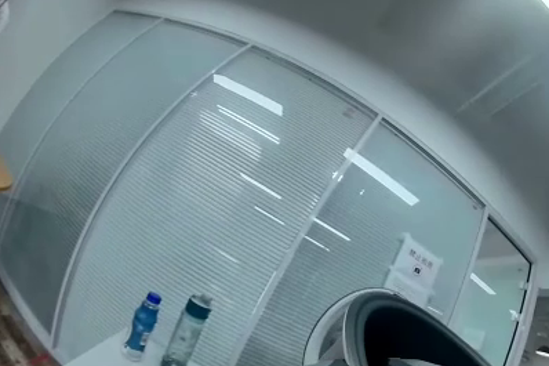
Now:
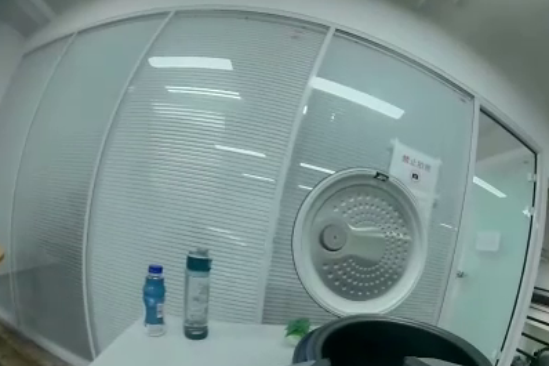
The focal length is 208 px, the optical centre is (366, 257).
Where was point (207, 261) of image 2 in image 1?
[206, 311]
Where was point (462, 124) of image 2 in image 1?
[469, 229]
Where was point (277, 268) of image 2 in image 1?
[266, 322]
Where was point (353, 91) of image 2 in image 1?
[383, 176]
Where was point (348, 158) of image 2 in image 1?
[364, 231]
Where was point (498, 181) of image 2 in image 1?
[492, 281]
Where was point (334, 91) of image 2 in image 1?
[366, 169]
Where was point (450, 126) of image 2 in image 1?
[459, 226]
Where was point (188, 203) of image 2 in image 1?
[201, 228]
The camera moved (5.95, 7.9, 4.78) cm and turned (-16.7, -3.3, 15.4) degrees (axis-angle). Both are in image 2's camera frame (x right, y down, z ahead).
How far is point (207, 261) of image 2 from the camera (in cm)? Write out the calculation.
Same point in image 1: (206, 311)
Lens distortion: too large to triangulate
Depth by eye ≈ 49.0 cm
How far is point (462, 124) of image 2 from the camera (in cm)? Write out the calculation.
Same point in image 1: (469, 229)
Lens distortion: too large to triangulate
Depth by eye ≈ 123.4 cm
